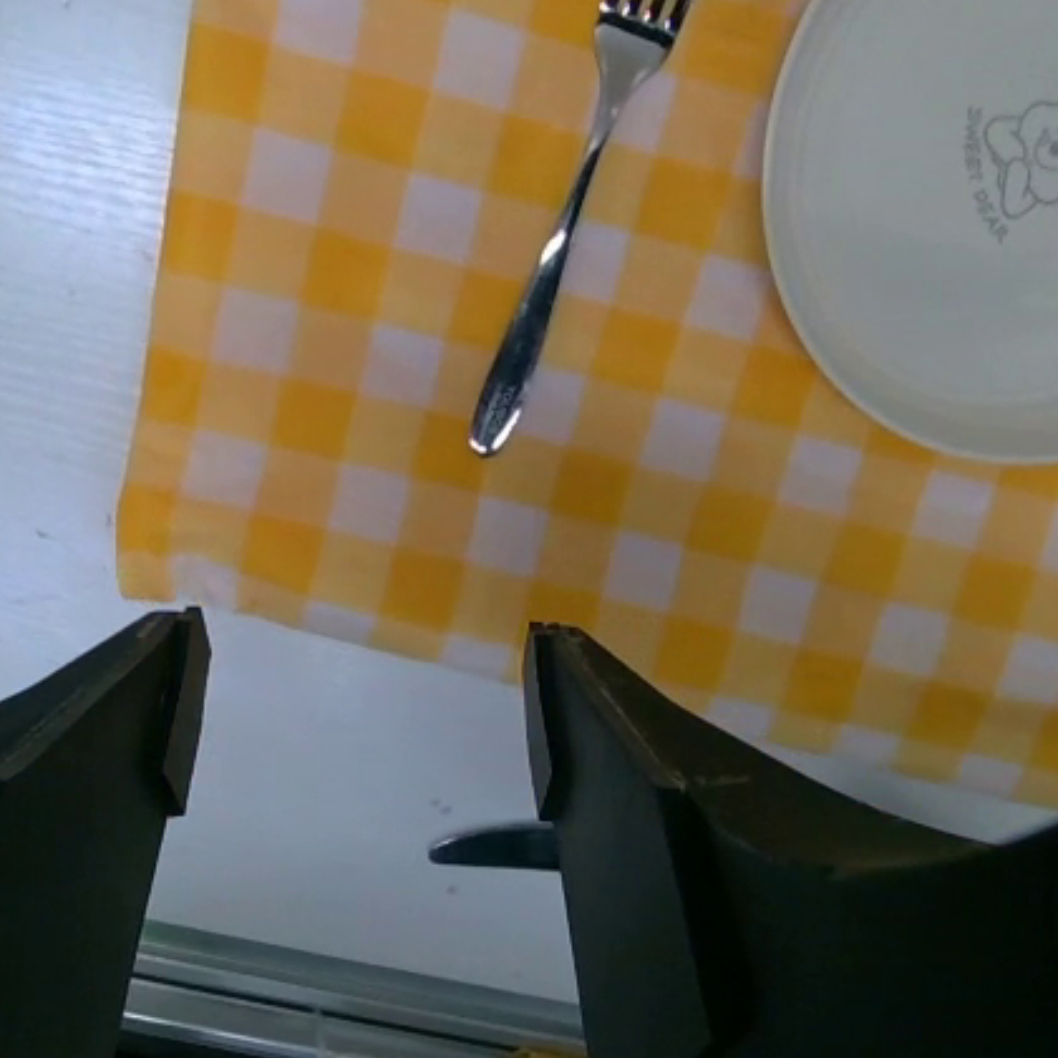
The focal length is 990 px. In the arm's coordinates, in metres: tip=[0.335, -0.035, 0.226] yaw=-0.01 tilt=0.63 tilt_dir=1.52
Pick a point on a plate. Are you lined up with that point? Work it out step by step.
Plate: at (1003, 195)
Going straight down, the gripper lands at: (369, 435)
Offset right in the picture ≈ 0.212 m
Offset up in the picture ≈ 0.081 m
Picture right, in the arm's axes = (cos(yaw), sin(yaw)) = (cos(-0.01), sin(-0.01)) = (1.000, -0.010)
Picture up, in the arm's axes = (-sin(yaw), cos(yaw)) = (0.010, 1.000)
Move = offset right × picture right + offset up × picture up = 0.212 × (1.000, -0.010) + 0.081 × (0.010, 1.000) = (0.213, 0.079) m
New position = tip + move = (0.335, -0.035) + (0.213, 0.079) = (0.548, 0.044) m
Distance to move = √(0.213² + 0.079²) = 0.227 m
Lined up (within 0.02 m)? 0.227 ≥ 0.02, so no
